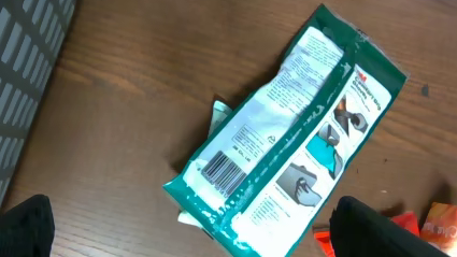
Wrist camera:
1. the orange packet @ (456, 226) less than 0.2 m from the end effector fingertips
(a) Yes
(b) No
(b) No
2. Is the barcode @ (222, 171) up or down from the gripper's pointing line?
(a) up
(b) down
(b) down
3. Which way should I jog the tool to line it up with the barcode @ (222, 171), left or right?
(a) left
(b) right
(b) right
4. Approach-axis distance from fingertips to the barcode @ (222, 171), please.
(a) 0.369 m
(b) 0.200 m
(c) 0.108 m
(b) 0.200 m
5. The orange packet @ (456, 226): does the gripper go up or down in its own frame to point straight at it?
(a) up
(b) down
(b) down
